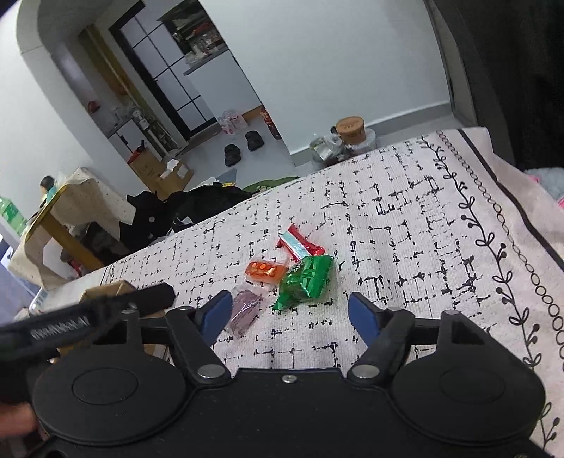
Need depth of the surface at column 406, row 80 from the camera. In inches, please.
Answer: Roughly 40.0 in
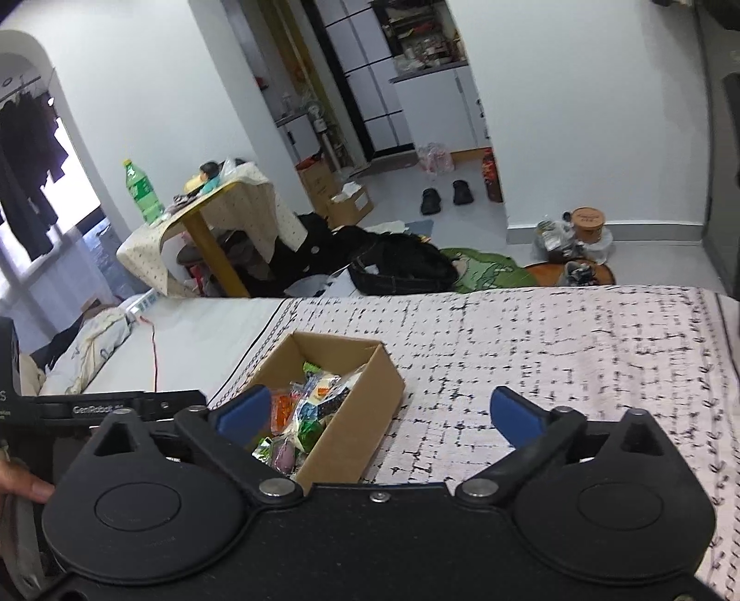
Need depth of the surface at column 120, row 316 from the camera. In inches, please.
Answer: Roughly 37.4 in
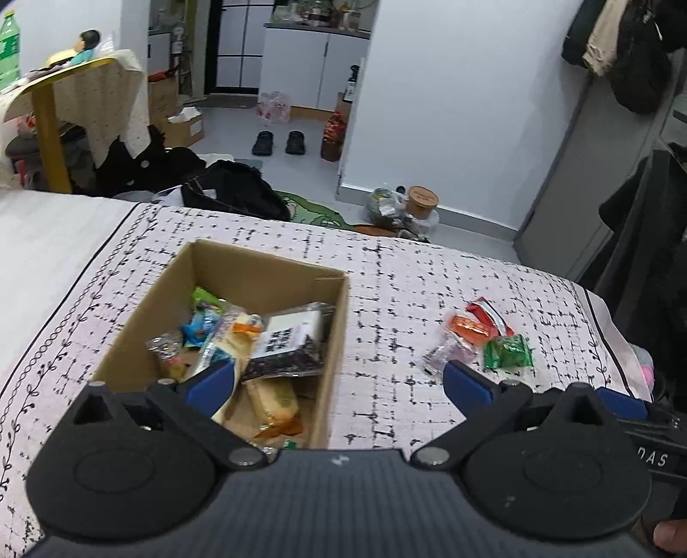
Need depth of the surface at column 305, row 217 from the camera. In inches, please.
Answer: Roughly 50.6 in
